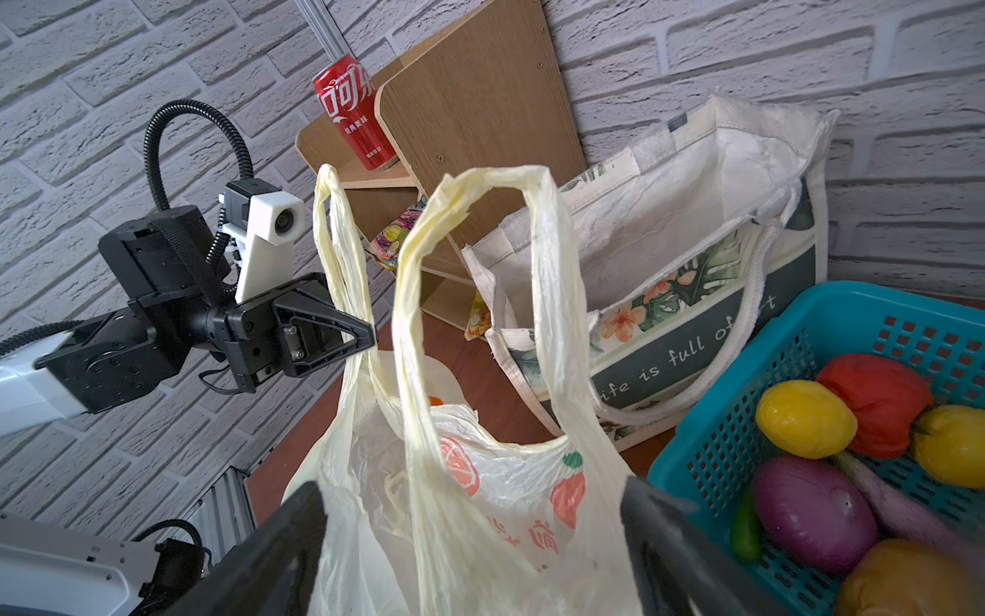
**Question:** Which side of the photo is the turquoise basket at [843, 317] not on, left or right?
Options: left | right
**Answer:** left

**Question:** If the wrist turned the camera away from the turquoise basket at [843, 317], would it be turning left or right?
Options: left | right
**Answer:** left

